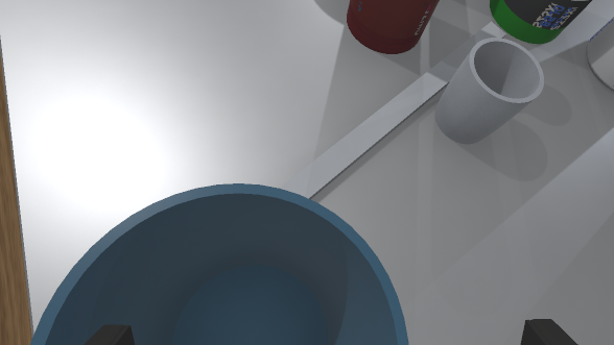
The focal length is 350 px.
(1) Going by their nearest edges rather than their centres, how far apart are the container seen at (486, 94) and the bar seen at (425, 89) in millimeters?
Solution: 4 millimetres.
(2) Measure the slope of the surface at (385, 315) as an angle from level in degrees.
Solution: 90°.
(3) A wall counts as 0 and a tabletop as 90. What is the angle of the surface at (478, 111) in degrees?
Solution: 1°.
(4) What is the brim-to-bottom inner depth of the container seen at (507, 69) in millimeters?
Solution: 49 millimetres.
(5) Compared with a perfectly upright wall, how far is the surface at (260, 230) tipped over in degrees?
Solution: 2°.
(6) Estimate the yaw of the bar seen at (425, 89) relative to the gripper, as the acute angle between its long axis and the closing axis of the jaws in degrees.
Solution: 43°.
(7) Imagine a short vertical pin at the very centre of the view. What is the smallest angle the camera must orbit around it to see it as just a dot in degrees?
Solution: 25°.
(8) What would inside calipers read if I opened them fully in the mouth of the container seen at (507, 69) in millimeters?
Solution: 39 millimetres.
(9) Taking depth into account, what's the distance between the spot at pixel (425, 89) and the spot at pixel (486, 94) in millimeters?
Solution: 56 millimetres.
